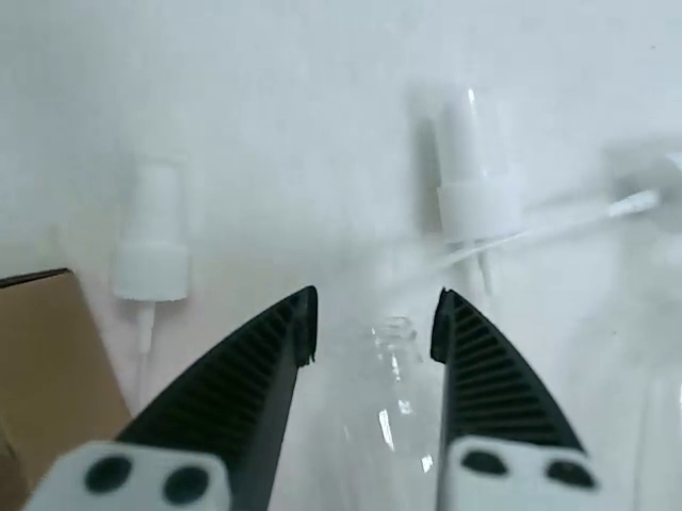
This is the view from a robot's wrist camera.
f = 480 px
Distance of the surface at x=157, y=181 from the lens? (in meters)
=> 0.169 m
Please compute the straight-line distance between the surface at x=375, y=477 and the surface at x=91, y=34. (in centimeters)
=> 18.9 cm
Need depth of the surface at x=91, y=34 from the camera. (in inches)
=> 6.6 in
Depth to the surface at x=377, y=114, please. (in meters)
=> 0.169 m
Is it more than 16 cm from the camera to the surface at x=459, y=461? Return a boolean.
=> False
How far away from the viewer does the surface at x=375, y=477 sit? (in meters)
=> 0.181 m
